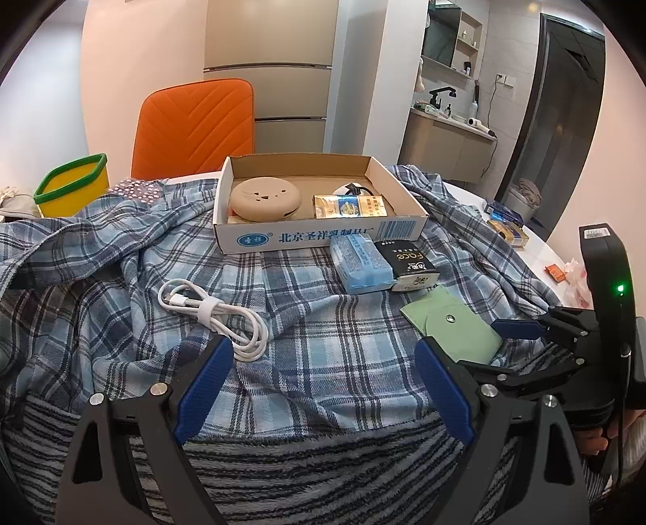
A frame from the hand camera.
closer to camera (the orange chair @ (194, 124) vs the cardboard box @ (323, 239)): the cardboard box
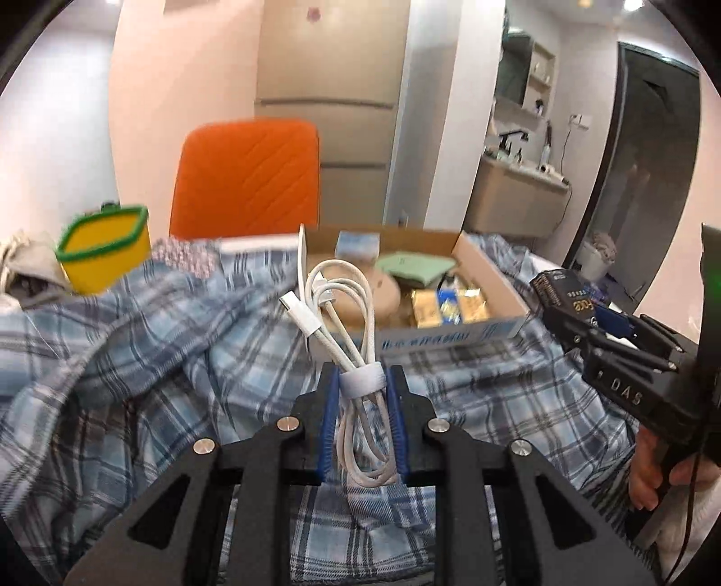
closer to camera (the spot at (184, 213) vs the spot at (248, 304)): the spot at (248, 304)
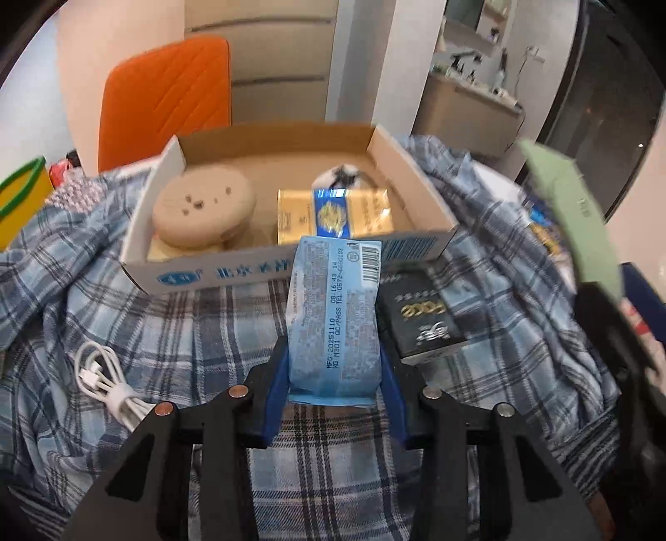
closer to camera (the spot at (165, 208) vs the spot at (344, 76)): the spot at (165, 208)
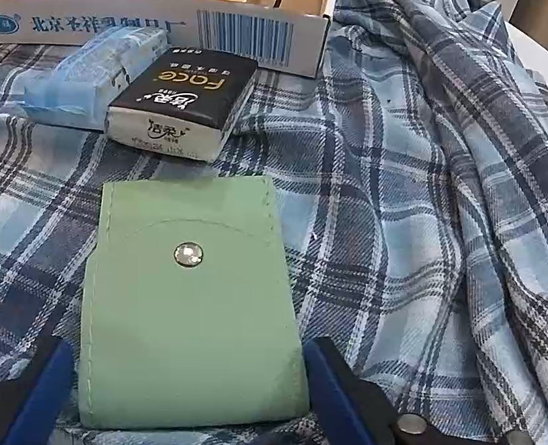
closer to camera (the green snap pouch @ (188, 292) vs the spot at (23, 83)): the green snap pouch @ (188, 292)
